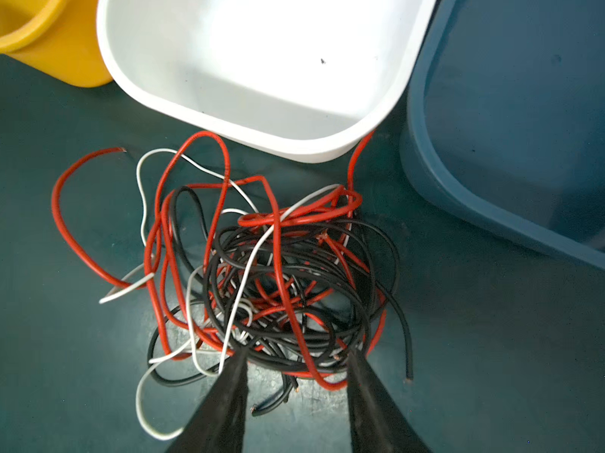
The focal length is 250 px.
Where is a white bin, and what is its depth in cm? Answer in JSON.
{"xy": [288, 76], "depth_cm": 18.6}
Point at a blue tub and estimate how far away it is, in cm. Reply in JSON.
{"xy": [525, 136], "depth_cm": 16.4}
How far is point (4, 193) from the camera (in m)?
0.214
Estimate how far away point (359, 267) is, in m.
0.166
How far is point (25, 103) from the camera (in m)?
0.217
